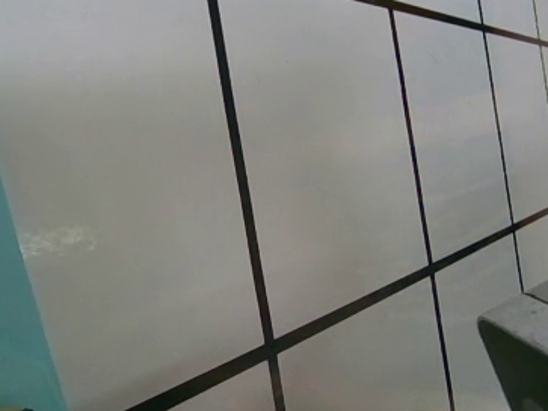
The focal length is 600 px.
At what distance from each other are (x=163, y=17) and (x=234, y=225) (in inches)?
2.04

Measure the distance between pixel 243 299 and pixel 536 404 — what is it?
0.07 metres

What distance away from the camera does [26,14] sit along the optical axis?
10.8 centimetres

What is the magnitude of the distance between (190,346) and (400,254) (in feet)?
0.34

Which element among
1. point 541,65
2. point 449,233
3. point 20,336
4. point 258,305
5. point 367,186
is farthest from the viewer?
point 541,65

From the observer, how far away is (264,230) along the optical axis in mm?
156

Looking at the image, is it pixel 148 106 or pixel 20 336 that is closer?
pixel 20 336

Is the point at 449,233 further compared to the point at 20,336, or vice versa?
the point at 449,233

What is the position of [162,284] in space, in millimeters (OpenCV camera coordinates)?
(-24, 17, 127)

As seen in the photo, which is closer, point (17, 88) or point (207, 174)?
point (17, 88)

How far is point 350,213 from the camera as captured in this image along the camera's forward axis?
191mm

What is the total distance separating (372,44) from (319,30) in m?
0.03

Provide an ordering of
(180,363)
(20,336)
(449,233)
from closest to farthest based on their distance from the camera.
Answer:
(20,336) → (180,363) → (449,233)

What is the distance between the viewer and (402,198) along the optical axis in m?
0.22

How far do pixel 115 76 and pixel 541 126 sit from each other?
313 mm

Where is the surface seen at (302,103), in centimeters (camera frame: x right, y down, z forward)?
(0.8, -2.9, 17.6)

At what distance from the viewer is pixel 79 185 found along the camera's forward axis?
0.11 m

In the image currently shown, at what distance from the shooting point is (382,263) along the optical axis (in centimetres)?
20.3

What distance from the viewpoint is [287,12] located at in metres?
0.18

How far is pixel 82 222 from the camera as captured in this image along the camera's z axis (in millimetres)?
112

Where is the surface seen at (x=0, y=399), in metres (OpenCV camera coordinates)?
(-0.046, 0.033, 0.095)

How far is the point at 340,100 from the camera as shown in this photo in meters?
0.19

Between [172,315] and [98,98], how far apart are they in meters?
0.05
